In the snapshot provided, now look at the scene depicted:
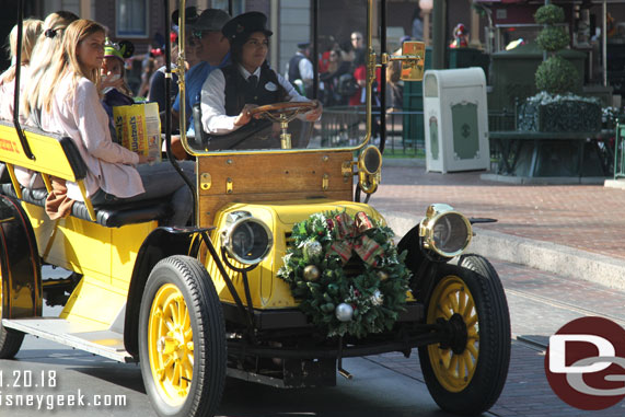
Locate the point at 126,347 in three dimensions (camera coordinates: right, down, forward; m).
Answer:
(-0.78, 0.58, 7.93)

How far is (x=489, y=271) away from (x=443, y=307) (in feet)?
1.20

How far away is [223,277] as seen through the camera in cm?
741

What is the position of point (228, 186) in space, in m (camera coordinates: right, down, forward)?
(-0.36, -0.09, 8.14)

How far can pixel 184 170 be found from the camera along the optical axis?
8.18 m

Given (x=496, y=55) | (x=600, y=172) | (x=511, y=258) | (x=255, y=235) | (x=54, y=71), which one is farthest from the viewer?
(x=496, y=55)

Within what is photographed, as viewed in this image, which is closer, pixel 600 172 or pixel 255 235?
pixel 255 235

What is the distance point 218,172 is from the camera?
8130 mm

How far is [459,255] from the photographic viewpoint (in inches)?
310

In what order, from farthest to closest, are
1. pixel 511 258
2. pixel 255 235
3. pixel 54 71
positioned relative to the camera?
pixel 511 258, pixel 54 71, pixel 255 235

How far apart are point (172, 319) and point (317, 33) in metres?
2.07

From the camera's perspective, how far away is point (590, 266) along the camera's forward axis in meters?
13.0

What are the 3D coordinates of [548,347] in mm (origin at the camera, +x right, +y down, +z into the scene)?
(1202, 707, 9581)

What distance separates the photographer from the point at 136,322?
794 centimetres

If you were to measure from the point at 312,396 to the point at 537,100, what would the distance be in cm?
1462

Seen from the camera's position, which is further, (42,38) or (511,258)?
(511,258)

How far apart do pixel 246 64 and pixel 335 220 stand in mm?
1081

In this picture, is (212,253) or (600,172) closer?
(212,253)

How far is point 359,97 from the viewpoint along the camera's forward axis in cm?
903

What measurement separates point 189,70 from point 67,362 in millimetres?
2076

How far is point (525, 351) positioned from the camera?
975 cm

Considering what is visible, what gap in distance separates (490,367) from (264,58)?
5.92 ft

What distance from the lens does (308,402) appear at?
828 centimetres
